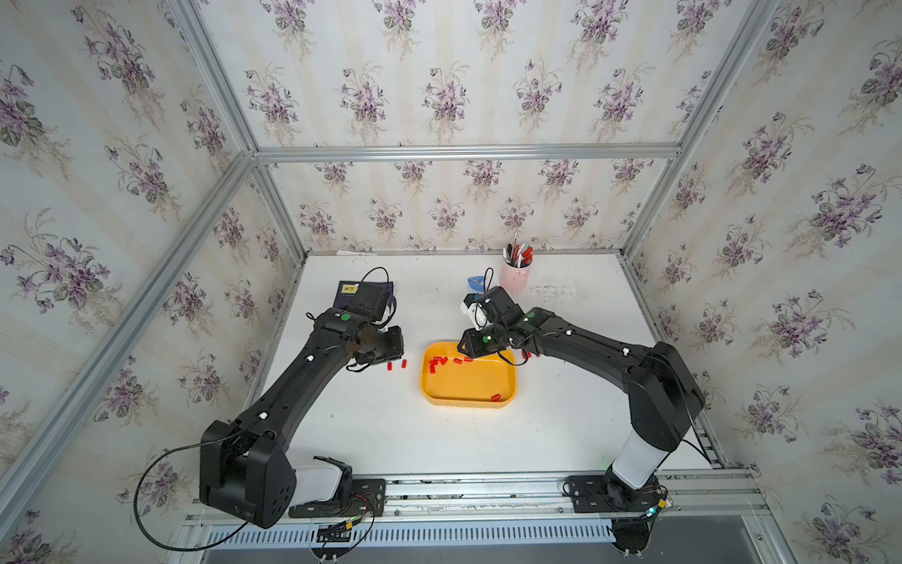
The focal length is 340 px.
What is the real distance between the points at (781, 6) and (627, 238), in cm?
66.5
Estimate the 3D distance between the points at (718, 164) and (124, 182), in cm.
128.9
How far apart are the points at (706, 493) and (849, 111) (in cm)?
79.9
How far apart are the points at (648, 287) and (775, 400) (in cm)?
50.0
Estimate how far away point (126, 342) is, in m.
0.561
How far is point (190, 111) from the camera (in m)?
0.752
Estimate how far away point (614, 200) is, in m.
1.114
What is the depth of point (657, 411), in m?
0.453
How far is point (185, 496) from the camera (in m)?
0.730
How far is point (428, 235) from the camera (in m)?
1.210
